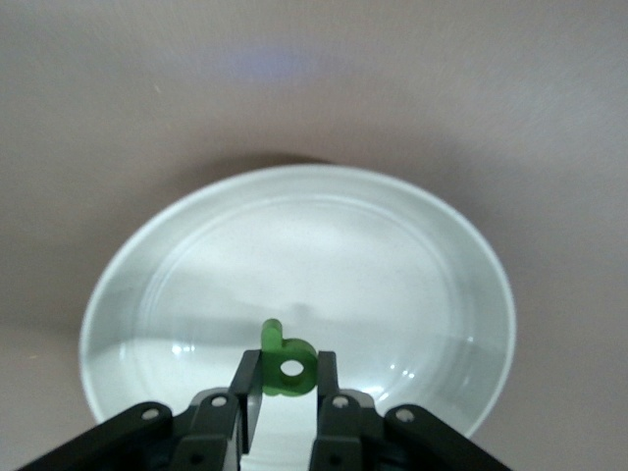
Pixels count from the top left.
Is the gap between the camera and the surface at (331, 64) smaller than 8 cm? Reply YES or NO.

NO

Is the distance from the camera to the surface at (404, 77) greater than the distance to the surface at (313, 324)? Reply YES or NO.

NO

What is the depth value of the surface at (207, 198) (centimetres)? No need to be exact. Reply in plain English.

15 cm or so.

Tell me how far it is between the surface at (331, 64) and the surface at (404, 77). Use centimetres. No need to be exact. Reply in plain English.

Estimated: 3 cm.

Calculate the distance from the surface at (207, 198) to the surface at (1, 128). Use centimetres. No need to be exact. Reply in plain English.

About 9 cm apart.

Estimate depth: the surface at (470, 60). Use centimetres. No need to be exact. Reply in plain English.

About 16 cm.

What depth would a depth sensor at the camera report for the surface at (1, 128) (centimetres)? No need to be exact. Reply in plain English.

I'd say 15 cm.

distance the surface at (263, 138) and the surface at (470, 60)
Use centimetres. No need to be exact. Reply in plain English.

About 9 cm apart.

